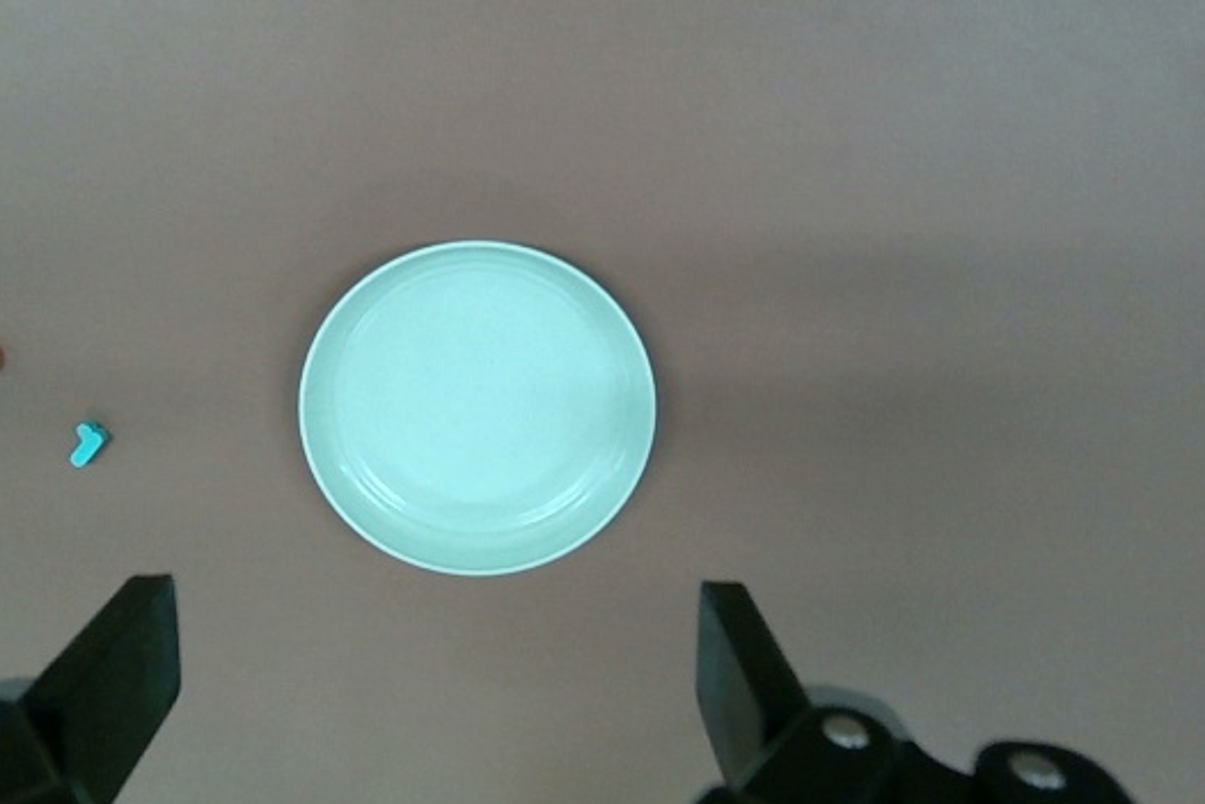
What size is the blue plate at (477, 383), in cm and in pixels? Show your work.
Real size: about 19.7 cm
Edge pixels: (301, 407), (654, 407)
Size in the image = 654 - 301 = 353 px
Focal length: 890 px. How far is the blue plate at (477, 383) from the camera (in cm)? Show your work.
Depth = focal length * real size / size in the image = 890 * 19.7 / 353 = 49.7 cm
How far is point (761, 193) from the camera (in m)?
0.49
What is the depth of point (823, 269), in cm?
50.3
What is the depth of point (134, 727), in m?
0.13
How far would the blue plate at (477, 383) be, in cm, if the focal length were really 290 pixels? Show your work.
Depth = focal length * real size / size in the image = 290 * 19.7 / 353 = 16.2 cm
